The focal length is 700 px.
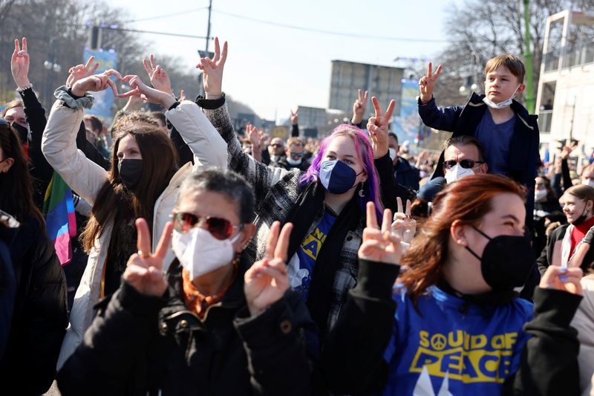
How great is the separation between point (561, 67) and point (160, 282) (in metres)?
37.5

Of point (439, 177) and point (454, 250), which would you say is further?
point (439, 177)

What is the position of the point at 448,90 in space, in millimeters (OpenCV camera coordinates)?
(11006, -7842, 51000)

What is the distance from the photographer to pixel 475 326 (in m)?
2.59

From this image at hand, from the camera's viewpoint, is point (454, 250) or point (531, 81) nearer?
point (454, 250)

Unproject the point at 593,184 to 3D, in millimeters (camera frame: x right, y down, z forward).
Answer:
(3618, -163, 8539)

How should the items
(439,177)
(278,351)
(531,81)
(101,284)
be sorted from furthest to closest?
1. (531,81)
2. (439,177)
3. (101,284)
4. (278,351)

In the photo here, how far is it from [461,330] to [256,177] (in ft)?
6.03

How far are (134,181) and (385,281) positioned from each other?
1850 mm

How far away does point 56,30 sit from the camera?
58094 mm

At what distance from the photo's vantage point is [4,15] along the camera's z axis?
46.2m

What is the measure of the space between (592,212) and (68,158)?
533 cm

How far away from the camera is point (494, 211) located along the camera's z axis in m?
2.64

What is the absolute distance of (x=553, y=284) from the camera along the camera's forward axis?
2.48 meters

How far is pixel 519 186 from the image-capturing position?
290cm

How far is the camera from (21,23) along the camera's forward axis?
160 ft

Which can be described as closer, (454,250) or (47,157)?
(454,250)

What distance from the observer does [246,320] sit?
2.34 meters

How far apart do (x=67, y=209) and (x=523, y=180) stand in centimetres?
289

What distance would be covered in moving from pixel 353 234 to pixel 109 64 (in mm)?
22155

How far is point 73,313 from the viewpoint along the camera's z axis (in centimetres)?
342

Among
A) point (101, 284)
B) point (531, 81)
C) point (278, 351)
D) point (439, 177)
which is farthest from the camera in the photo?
point (531, 81)

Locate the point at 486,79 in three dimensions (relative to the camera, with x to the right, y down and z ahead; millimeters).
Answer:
(1263, -791, 4660)
